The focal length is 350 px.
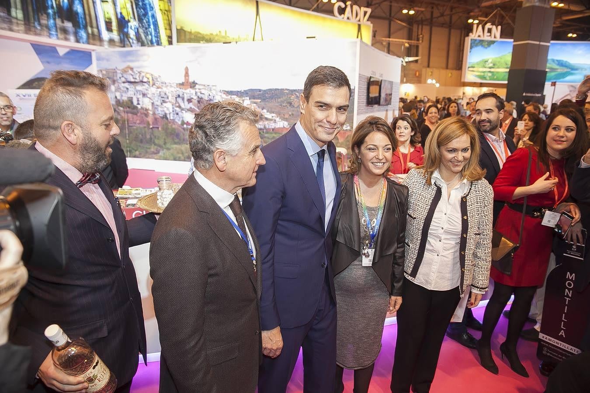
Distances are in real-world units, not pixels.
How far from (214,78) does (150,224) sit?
3260mm

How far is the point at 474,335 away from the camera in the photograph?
3.33 meters

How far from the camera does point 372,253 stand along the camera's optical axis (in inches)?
80.7

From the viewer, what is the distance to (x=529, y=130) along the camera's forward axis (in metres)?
4.89

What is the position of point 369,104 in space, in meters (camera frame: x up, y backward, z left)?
(1.23, -4.69, -0.99)

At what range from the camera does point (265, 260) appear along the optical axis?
164 centimetres

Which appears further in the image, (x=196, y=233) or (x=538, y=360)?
(x=538, y=360)

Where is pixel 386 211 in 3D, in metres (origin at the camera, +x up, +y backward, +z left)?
(-0.09, -2.04, -0.53)

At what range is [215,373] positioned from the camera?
1.36 m

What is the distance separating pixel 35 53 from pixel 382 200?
521 centimetres

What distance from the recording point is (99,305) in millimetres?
1398

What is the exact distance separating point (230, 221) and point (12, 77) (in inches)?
196

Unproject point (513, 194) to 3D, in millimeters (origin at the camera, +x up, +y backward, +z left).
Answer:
(11, -2584, -1610)

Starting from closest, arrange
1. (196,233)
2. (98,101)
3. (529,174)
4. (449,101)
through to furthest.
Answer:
(196,233) < (98,101) < (529,174) < (449,101)

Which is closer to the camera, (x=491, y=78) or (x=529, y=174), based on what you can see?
(x=529, y=174)

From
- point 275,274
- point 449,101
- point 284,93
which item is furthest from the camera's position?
point 449,101

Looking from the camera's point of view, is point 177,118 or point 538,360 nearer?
point 538,360

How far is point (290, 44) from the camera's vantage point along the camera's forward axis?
4145 millimetres

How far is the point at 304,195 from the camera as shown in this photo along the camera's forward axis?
5.57 feet

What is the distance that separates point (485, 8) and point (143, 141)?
21.5 m

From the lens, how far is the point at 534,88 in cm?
1127

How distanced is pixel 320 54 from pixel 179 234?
3442 millimetres

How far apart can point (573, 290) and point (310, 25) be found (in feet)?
18.5
